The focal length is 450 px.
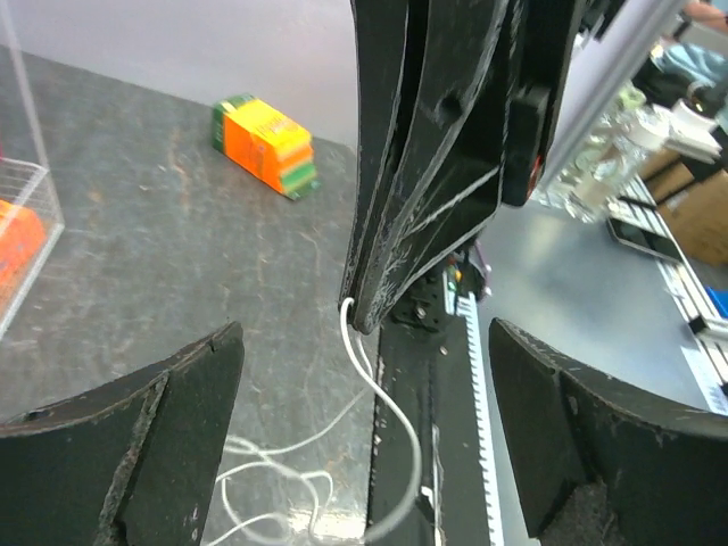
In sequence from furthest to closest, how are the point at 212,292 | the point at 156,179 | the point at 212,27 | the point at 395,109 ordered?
the point at 212,27 → the point at 156,179 → the point at 212,292 → the point at 395,109

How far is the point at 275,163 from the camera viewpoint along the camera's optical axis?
605 millimetres

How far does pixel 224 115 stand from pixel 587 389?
62.4 centimetres

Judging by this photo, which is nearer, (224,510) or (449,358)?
(224,510)

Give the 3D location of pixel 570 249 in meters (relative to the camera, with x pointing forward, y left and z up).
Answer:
(0.752, -0.337, 0.041)

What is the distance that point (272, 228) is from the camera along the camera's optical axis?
58.6 cm

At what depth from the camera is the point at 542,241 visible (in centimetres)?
74.3

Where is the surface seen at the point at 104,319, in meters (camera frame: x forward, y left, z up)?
(0.437, 0.264, -0.045)

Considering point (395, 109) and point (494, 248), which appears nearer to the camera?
point (395, 109)

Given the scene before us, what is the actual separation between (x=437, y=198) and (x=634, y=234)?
32.30 inches

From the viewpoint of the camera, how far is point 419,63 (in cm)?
14.0

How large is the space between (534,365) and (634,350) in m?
0.627

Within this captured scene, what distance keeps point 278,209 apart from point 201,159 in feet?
0.454

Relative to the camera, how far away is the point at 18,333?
1.324 ft

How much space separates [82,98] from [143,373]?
0.719m

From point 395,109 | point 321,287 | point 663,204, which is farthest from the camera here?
point 663,204

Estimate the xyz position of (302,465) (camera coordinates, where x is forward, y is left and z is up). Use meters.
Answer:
(0.401, 0.062, -0.173)

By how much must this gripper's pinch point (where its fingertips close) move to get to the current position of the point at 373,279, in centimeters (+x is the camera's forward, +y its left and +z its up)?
(0.4, -0.3, 1.8)

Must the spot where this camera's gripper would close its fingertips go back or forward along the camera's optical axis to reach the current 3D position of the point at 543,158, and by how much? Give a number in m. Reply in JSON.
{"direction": "forward", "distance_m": 0.021}

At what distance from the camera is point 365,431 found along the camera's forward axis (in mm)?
439

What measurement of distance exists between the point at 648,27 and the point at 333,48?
1.514 feet

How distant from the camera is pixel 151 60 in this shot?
727 millimetres

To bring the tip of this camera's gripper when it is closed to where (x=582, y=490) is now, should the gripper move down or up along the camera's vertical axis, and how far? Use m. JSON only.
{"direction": "down", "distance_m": 0.022}

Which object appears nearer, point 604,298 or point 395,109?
point 395,109

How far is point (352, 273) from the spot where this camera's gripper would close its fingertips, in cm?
2.2

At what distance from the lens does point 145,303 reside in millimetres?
461

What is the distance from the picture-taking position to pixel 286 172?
2.031 feet
